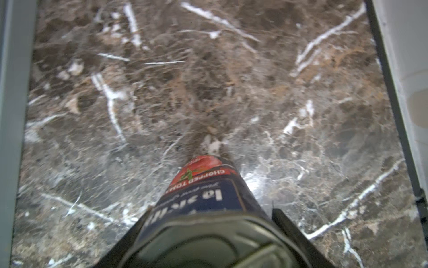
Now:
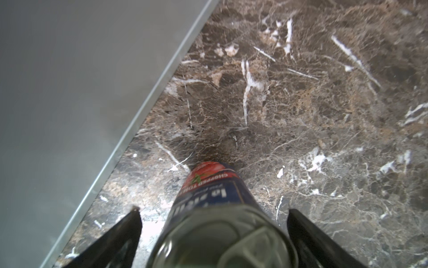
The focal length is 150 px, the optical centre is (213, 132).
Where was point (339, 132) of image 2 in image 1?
[227, 110]
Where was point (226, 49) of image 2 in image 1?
[70, 70]
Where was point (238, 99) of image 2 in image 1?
[105, 119]
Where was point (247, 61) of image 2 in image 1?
[98, 73]
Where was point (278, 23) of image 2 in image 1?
[115, 14]
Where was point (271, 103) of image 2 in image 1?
[143, 108]
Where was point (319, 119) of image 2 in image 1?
[201, 105]
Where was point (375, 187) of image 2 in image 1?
[284, 152]
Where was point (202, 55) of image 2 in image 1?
[46, 86]
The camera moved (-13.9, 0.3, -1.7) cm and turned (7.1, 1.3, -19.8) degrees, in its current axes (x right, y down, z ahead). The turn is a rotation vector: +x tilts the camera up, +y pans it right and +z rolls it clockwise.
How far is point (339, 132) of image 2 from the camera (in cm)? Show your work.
In image 1: (227, 110)
Lens distortion: small
Without the rotation = (227, 110) rotated by (-7.1, -1.3, 19.8) degrees = (227, 134)
Shift in x = 227 - 339 = -112 px
Pixels from centre = 227 - 213 = 14 px
Depth = (focal length * move right - pixels from centre * move ahead) / shift = (150 * (-13.9) - 14 * (-1.7)) / (-112) = (-2085 - (-23.8)) / (-112) = -2061.2 / (-112) = 18.4 cm
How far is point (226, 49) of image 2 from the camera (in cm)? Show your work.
In image 1: (70, 70)
Lens distortion: small, but non-square pixels can throw off triangulation
Estimated depth: about 17.6 cm
